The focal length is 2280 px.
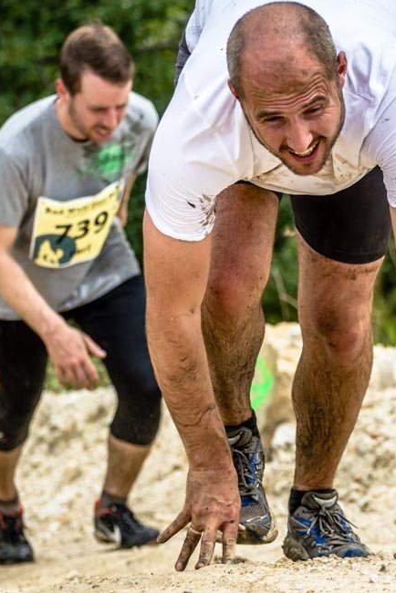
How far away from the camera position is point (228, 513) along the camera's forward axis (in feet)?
21.1

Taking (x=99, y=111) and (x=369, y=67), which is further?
(x=99, y=111)

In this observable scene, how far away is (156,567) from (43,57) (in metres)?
7.99

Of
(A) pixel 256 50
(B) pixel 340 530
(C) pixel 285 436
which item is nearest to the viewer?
(A) pixel 256 50

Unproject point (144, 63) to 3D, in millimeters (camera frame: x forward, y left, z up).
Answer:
(17347, 406, 1773)

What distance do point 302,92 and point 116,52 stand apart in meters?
4.29

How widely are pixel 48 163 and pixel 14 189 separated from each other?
0.90ft

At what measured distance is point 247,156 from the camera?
19.3 feet

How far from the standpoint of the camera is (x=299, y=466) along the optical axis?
7.58 metres

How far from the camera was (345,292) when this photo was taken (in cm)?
707

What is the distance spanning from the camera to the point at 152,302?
6225 millimetres

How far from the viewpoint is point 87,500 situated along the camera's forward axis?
12843 mm

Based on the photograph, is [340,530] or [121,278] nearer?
[340,530]

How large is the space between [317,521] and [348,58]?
2.23m

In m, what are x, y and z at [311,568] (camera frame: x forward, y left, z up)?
(6.28, -0.31, -0.75)

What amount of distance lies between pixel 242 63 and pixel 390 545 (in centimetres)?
372

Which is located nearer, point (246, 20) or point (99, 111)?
point (246, 20)

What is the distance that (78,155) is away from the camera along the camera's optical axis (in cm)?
1003

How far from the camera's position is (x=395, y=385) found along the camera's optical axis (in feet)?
38.9

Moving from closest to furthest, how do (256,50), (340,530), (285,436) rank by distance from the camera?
(256,50)
(340,530)
(285,436)

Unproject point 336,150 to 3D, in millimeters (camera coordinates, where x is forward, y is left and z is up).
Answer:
(5894, -358, 379)

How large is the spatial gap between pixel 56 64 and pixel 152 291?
10940mm

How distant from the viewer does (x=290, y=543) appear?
753 centimetres
